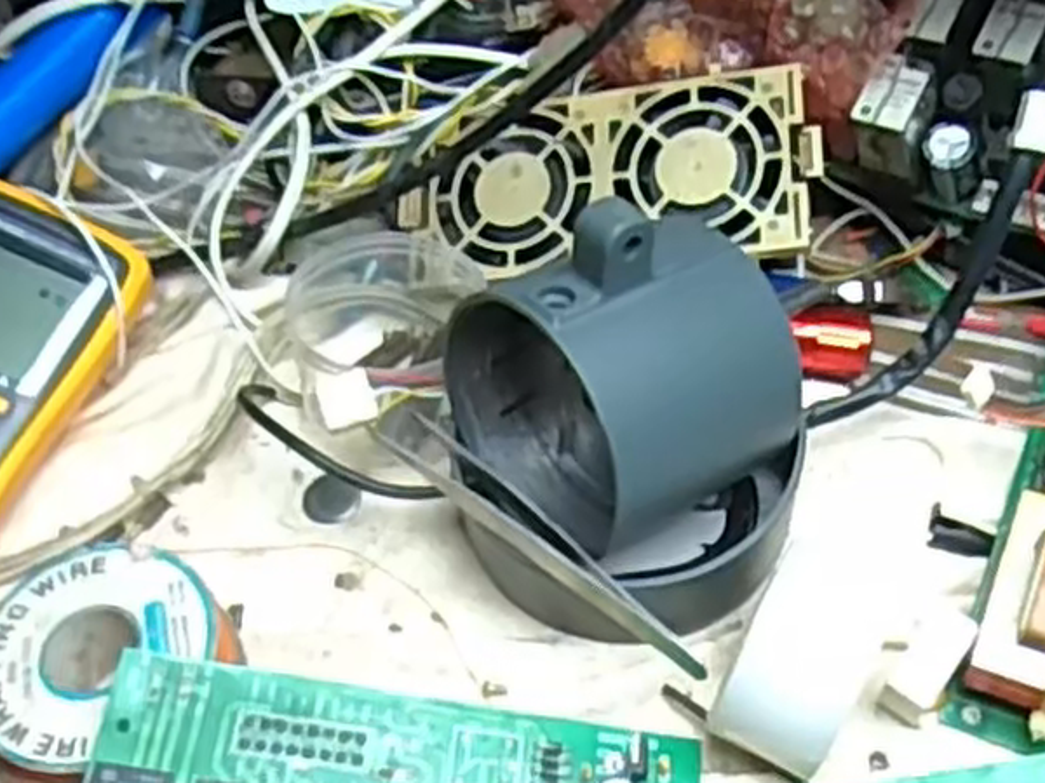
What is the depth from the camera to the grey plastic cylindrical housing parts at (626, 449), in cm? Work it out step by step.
Opposite edges: (618, 198), (621, 644)
True size across the view ~ 12.5 cm
Size in pixels = sqrt((621 - 618)**2 + (644 - 198)**2) = 446 px
Focal length ~ 1230 px
Distance from the camera = focal length * true size / size in pixels = 1230 * 12.5 / 446 = 34.5 cm
